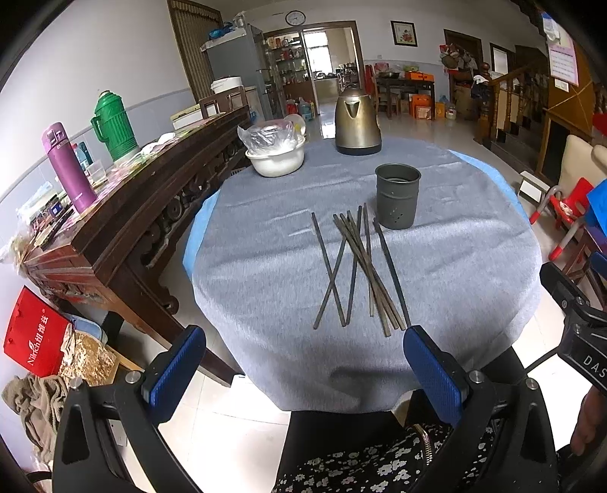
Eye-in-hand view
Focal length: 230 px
Looking at the surface at (484, 175) and the surface at (262, 400), the camera sits closer to the surface at (484, 175).
Looking at the surface at (264, 443) and the surface at (400, 87), the camera sits closer to the surface at (264, 443).
Looking at the surface at (453, 238) and the surface at (167, 391), the camera sits closer to the surface at (167, 391).
